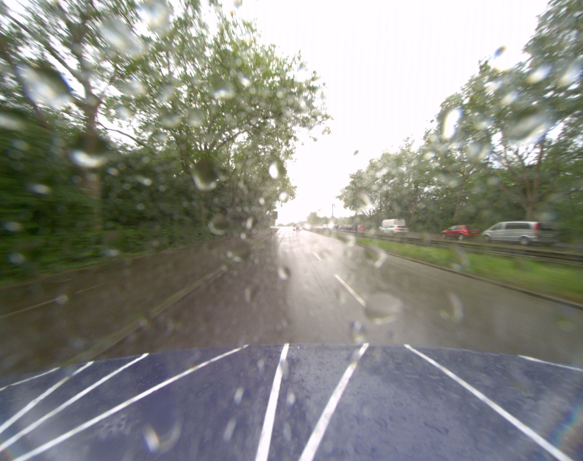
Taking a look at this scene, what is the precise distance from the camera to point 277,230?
54.9 metres

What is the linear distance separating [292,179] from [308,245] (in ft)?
154

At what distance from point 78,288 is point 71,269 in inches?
82.8

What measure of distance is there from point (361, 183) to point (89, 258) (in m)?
55.1

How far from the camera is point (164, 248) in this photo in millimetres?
12442

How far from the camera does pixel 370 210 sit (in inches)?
2707

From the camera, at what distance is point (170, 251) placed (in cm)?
1276

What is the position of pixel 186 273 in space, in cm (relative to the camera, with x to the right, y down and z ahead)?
(-344, 141, 763)

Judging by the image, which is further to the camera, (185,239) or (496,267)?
(185,239)

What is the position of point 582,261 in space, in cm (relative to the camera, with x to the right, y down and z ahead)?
(1160, 123, 962)

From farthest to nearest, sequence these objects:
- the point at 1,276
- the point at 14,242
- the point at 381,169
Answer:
the point at 381,169, the point at 14,242, the point at 1,276

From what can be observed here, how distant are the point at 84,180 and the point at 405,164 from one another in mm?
56014

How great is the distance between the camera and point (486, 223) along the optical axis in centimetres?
2824

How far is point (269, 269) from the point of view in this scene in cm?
884

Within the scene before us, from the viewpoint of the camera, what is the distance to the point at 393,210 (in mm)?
46308

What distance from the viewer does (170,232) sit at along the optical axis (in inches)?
523

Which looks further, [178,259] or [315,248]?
[315,248]

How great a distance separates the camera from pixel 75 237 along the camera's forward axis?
7240 mm

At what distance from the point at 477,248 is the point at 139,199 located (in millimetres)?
18895

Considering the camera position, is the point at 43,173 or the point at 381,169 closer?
the point at 43,173

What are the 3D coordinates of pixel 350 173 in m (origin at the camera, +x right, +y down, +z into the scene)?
(14.08, -13.58, 56.11)

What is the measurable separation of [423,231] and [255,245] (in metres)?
34.1

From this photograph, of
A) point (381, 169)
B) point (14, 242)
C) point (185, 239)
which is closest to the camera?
point (14, 242)
